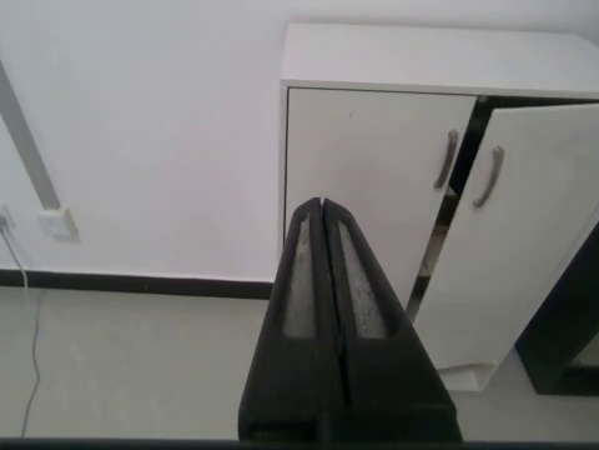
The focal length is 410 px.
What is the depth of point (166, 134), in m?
0.81
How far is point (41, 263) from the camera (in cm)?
106.4
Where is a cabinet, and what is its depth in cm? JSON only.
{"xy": [452, 56], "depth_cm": 55.3}
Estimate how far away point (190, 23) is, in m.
0.68
